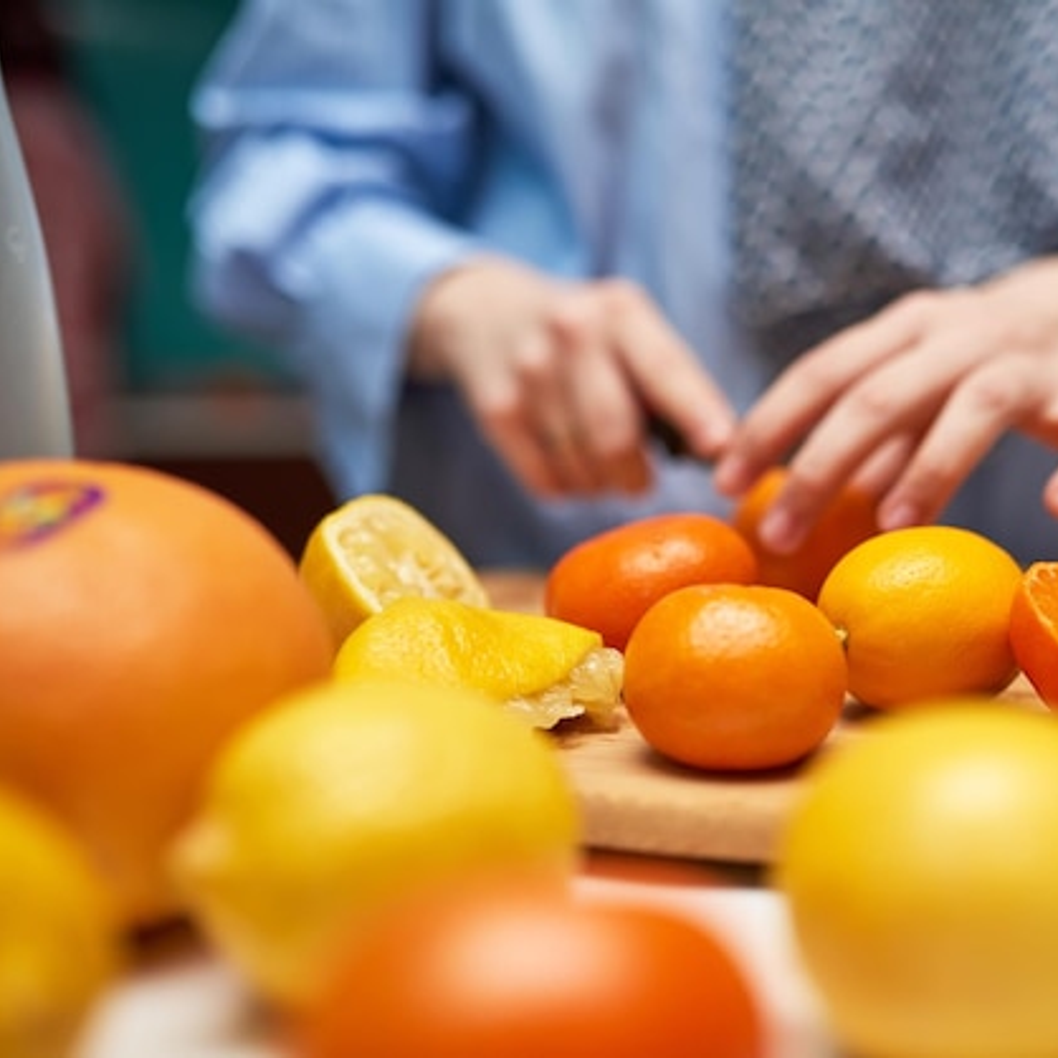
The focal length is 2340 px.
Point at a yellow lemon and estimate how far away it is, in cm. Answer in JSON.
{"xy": [360, 818], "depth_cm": 44.5}
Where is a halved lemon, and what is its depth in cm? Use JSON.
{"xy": [489, 659], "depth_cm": 61.0}
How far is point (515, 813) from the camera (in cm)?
45.7
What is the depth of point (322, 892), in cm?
44.3
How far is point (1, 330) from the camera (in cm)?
60.9
